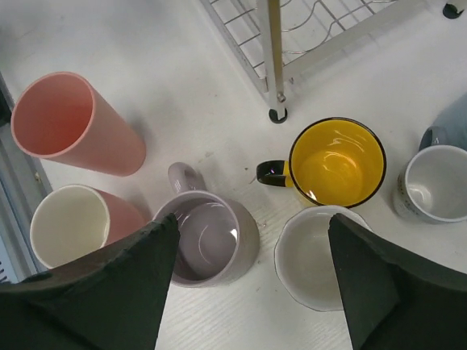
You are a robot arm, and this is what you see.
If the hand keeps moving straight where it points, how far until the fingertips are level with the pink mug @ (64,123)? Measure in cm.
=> 18.7 centimetres.
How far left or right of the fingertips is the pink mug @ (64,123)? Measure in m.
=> 0.211 metres left.
